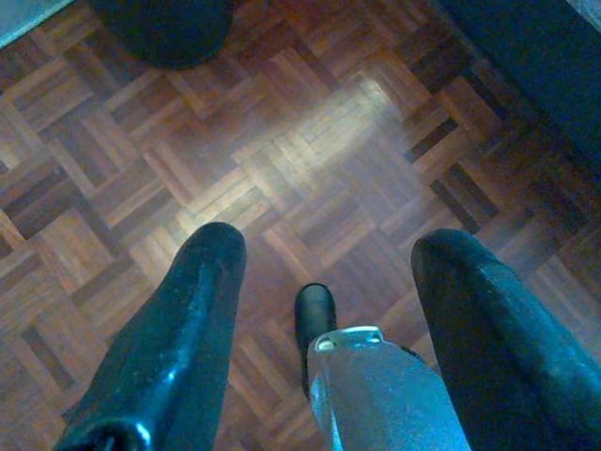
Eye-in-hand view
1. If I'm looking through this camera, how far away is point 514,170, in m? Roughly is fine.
Its depth is about 0.71 m.
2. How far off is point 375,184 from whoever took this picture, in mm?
Approximately 691 mm.
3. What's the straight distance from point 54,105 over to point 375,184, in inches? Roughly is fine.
~24 in
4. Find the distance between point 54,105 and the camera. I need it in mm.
694 mm or so.
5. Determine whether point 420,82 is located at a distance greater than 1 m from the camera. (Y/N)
N
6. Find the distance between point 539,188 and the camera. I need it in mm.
That's 711 mm.
